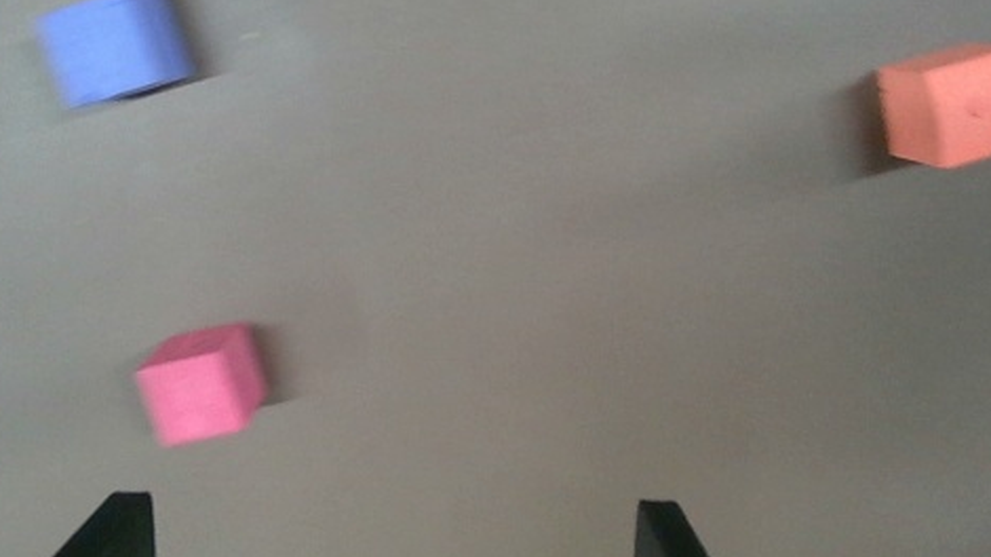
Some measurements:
**Question:** Which half of the photo would a careless crop have to discard to lose the purple-blue block located at 114,47, left or right?
**Answer:** left

**Question:** On which side should I place a label so it sits over the purple-blue block located at 114,47, left or right?
**Answer:** left

**Question:** Would turning the camera right reduce the error in centring the pinkish-red cube located at 203,387?
**Answer:** no

**Question:** If the gripper pushed the pinkish-red cube located at 203,387 sideways away from itself, which way would the pinkish-red cube located at 203,387 slide, left or right, from the camera's view?
**Answer:** left

